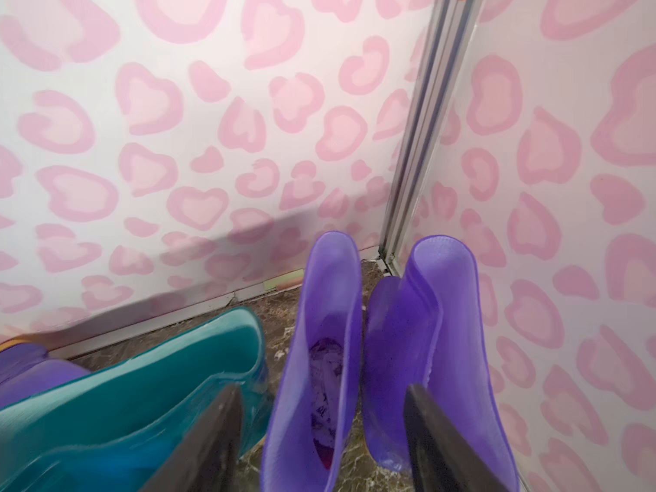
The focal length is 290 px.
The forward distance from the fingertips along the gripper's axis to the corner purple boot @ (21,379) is 6.1 in.
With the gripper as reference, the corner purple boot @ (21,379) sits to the left.
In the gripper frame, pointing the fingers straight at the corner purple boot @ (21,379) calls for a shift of 13.1 in to the left and 7.5 in down.
